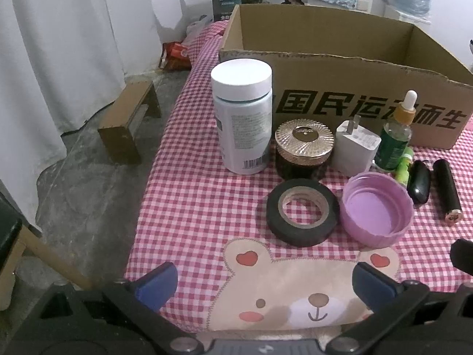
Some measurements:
**How wide is the gold-lidded jar from the gripper's point of view?**
5.3 centimetres

**Depth estimate for the gold-lidded jar, please.**
25.4 centimetres

**How far does the camera sit from the cardboard box at pixel (x=340, y=64)?**
23.1 centimetres

